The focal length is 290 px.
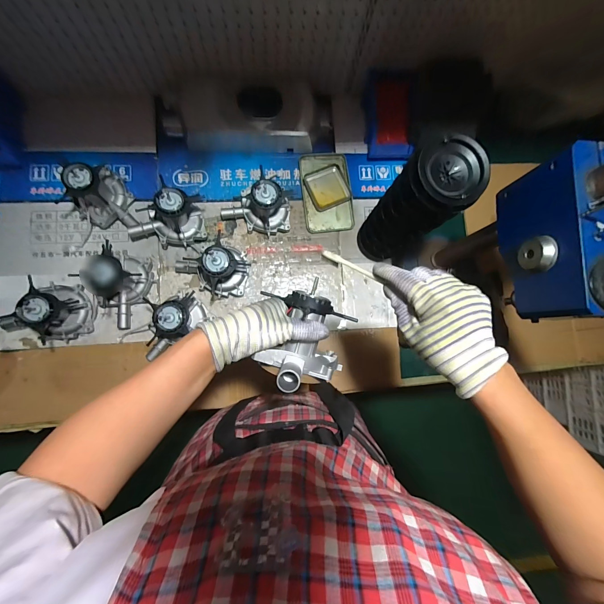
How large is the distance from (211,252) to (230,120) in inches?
12.97

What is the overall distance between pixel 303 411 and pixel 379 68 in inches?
31.33

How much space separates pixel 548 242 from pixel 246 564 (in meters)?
0.447

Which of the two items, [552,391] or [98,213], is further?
[552,391]

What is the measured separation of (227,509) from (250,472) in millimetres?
33

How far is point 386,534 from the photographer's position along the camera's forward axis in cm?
17.9

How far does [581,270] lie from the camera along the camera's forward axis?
32.6 centimetres

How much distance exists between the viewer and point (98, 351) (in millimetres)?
616

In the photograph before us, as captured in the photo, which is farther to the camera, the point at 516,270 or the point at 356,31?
the point at 356,31

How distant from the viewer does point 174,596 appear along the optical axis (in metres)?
0.141

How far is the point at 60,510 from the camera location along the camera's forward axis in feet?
0.676

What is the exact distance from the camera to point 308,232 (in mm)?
696

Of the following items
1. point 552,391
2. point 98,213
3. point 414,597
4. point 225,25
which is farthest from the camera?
point 552,391

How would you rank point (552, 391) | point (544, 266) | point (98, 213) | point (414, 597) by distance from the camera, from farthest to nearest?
point (552, 391)
point (98, 213)
point (544, 266)
point (414, 597)

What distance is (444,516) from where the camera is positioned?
0.712 ft

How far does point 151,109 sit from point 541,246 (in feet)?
2.751

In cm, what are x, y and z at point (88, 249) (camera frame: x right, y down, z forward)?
(-47.6, -11.7, 64.1)

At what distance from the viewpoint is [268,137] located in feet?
2.258

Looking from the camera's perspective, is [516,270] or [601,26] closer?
[516,270]

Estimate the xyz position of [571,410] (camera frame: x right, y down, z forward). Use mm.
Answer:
(1020, 409, 1087)

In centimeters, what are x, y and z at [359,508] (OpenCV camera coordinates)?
(3.8, 13.7, 19.0)

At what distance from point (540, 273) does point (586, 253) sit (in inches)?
2.30

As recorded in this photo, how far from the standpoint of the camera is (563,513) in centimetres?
25.0
